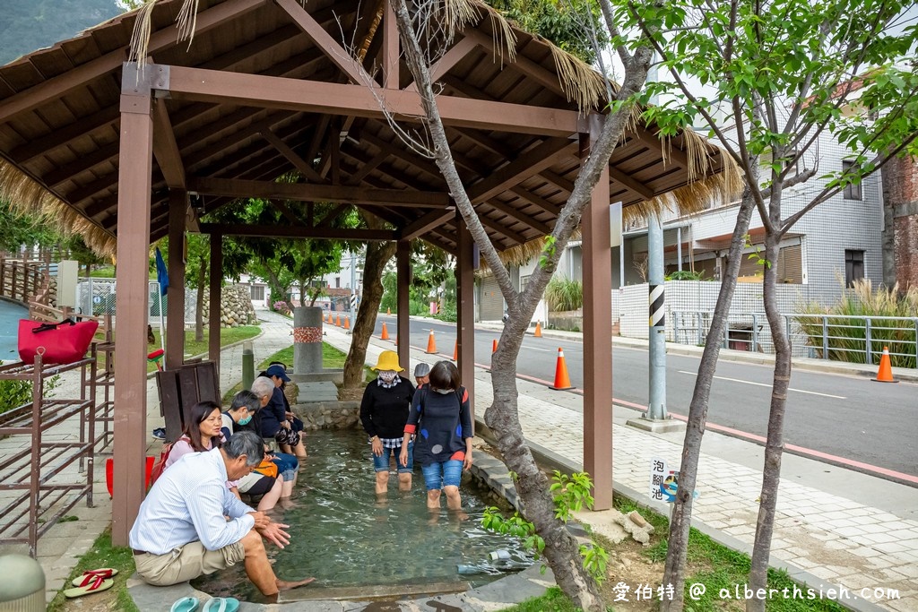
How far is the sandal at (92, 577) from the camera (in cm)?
342.2
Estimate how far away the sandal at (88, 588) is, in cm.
331.2
